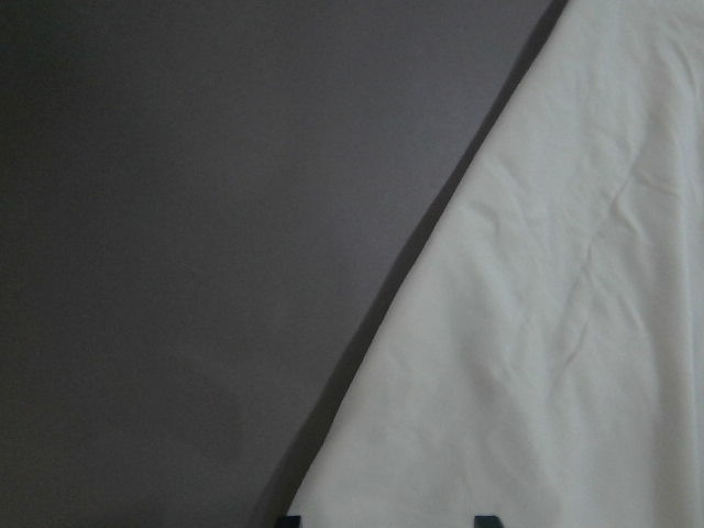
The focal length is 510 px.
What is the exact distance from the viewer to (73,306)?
0.534ft

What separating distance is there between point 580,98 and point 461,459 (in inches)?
7.09

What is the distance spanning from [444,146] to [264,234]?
8.8cm

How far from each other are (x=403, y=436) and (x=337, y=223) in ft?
0.299

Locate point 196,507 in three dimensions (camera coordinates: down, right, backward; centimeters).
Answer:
(8.4, -5.4, -17.7)

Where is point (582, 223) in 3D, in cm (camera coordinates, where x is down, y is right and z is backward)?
(-2.1, 11.2, -25.0)

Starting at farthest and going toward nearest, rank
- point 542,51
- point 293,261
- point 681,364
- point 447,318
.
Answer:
point 681,364 > point 542,51 > point 447,318 > point 293,261

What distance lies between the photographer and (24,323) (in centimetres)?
15.7

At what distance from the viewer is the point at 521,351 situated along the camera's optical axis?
0.234 m

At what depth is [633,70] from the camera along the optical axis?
26.5 cm

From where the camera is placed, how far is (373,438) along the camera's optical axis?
0.205m

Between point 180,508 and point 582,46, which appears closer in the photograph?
point 180,508

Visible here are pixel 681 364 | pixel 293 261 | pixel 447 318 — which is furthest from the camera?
pixel 681 364

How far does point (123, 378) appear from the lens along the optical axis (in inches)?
6.64

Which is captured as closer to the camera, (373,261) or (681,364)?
(373,261)

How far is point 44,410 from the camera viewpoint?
0.159 meters

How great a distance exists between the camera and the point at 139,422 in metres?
0.170

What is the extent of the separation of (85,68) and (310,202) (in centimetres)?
8.6

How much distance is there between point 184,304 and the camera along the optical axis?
0.177 m

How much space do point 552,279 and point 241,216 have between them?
14.8cm

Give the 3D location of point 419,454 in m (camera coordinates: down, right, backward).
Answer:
(0.078, 0.028, -0.213)

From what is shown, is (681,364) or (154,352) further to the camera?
(681,364)

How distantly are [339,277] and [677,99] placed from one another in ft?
0.724
